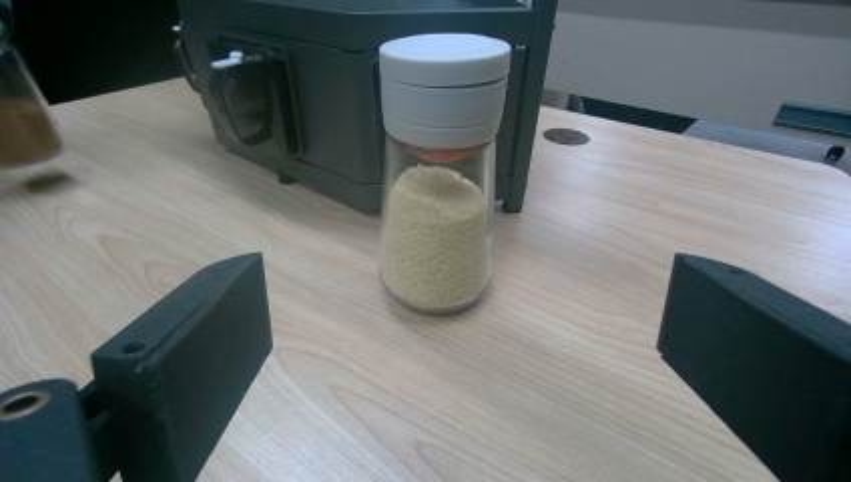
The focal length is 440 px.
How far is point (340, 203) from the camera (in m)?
0.38
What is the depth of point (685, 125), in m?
1.67
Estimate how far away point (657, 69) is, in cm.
138.8
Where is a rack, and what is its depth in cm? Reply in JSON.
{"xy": [352, 91], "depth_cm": 29.6}
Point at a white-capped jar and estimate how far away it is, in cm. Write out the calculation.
Position in the image: (438, 171)
Endpoints: (384, 173), (494, 173)
Apparent size = 494 - 384 = 110 px
Physical size ≈ 5.9 cm
Depth = focal length * physical size / apparent size = 440 * 5.9 / 110 = 23.6 cm
